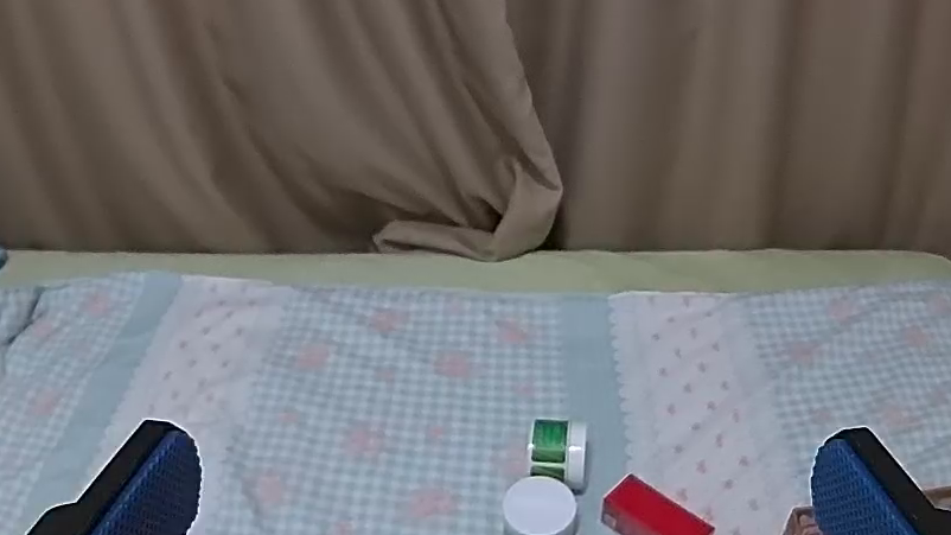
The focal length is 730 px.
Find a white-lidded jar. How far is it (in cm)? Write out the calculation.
Pixel: (540, 515)
Edges: (501, 506), (579, 519)
Span in the image = √((579 - 501)² + (519 - 506)²) = 79 px
Actual span ≈ 7.8 cm
Distance = focal length · actual span / span in the image = 730 · 7.8 / 79 = 72.1 cm
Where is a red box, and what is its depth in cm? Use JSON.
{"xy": [658, 524], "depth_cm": 66.1}
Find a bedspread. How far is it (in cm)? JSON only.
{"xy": [320, 400], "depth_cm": 86.6}
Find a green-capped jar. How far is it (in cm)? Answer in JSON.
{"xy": [557, 444], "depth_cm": 72.3}
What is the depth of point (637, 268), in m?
1.089
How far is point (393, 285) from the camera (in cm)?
105.9
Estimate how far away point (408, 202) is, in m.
1.043
